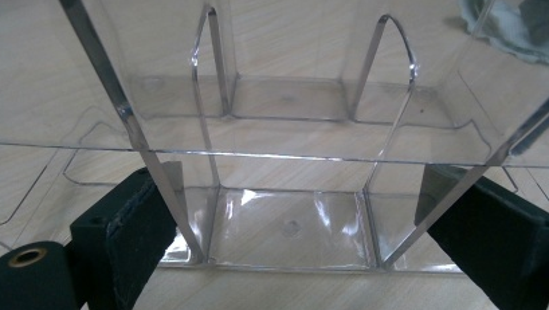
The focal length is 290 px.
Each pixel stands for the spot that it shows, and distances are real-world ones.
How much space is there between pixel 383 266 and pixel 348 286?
1.8 centimetres

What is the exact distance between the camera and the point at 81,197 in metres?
0.157

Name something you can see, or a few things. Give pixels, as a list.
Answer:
- organizer (286,149)

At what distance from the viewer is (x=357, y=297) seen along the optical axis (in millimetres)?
120

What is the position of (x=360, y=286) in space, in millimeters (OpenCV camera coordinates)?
(35, 54, 119)

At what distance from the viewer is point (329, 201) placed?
15.7cm

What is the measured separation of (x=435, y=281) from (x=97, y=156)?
19.1 centimetres

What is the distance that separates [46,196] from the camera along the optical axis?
0.157 meters

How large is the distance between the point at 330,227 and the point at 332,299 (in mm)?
34

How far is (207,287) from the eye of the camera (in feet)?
0.391

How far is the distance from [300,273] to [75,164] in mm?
145

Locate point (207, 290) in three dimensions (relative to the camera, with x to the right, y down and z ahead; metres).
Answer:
(-0.028, 0.057, 0.122)

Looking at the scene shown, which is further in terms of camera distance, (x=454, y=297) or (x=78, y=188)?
(x=78, y=188)

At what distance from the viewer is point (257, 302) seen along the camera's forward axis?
0.368 ft

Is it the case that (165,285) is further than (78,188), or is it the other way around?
(78,188)

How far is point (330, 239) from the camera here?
0.138m

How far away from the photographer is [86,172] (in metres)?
0.168
